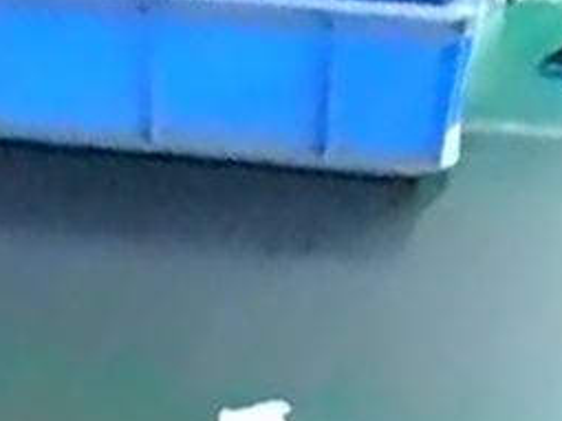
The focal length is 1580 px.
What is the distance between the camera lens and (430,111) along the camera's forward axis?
1.056 meters

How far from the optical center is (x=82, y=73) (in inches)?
42.14

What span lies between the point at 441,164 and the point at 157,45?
212 millimetres

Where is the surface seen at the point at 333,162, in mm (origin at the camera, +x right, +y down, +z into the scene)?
(35, -32, 1056)

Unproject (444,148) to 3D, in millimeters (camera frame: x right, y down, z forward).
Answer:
(110, -42, 1091)

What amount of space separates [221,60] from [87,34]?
0.094m

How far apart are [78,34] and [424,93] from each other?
0.760 feet

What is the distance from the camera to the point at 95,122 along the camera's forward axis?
1077 millimetres

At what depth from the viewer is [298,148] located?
105.1 cm

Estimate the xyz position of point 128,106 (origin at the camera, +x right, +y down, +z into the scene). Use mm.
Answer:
(-103, -70, 1068)

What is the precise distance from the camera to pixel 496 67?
148.7 cm

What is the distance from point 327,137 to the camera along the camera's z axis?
103.9 centimetres

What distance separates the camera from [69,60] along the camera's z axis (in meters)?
1.067

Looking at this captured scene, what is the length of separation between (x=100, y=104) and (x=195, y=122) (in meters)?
0.068

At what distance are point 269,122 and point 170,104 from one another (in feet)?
0.224

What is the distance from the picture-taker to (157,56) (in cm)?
104.2

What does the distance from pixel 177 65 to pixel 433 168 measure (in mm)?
189

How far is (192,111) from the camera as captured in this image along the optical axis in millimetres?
1058
